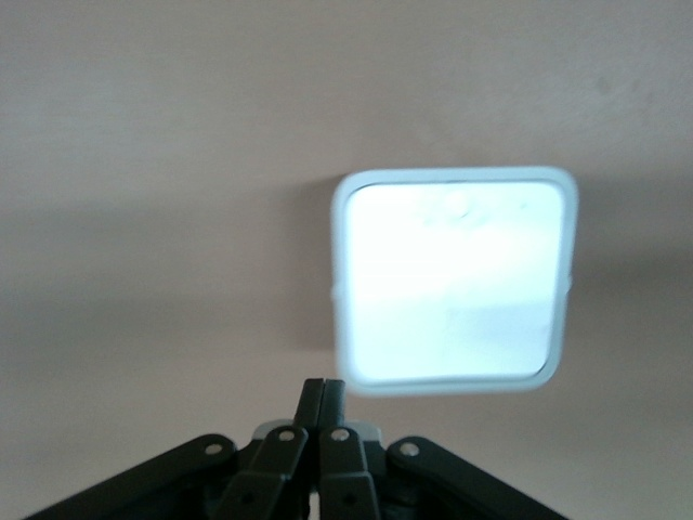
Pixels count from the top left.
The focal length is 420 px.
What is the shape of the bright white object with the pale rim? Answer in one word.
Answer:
Square
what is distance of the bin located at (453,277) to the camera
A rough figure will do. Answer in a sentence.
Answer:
The distance from the camera to the bin located at (453,277) is 26 cm.
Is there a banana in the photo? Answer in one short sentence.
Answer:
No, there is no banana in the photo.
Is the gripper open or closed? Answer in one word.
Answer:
Closed
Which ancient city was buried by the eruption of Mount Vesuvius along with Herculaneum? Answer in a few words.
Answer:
The Roman city of Pompeii
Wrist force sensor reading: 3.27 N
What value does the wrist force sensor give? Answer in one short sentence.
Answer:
The wrist force sensor reads 3.27 N.
